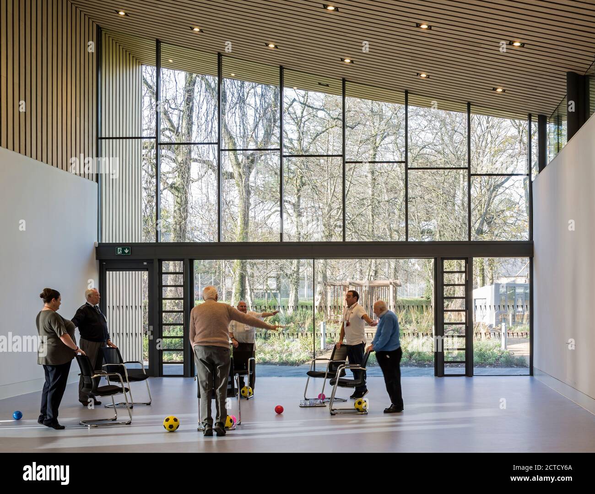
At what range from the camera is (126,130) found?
12156mm

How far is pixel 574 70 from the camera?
927 centimetres

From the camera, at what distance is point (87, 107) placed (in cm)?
1178

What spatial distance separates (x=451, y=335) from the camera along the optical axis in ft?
37.7

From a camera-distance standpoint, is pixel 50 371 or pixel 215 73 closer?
pixel 50 371

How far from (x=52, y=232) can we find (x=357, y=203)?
5440 millimetres

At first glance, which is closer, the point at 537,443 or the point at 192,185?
the point at 537,443

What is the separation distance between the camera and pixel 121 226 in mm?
12047

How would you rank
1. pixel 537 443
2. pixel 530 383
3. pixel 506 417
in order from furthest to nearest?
pixel 530 383 > pixel 506 417 > pixel 537 443

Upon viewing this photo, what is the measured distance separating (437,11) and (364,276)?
5.05 metres

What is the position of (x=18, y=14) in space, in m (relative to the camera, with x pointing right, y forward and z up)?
(-4.35, 9.63, 3.63)

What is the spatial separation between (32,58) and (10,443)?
643cm

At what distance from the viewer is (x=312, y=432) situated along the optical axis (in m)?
6.66

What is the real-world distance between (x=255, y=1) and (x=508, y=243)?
626cm

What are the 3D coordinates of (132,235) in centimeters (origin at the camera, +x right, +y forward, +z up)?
(-318, 1195, 23)

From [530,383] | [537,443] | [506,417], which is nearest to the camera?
[537,443]

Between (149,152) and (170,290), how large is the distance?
2734 mm

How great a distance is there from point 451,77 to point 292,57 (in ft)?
9.52

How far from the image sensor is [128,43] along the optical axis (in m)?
12.2

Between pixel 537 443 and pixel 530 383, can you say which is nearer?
pixel 537 443

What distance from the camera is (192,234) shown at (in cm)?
1180

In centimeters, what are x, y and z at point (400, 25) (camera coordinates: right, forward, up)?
(150, 900, 322)

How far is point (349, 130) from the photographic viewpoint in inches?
467
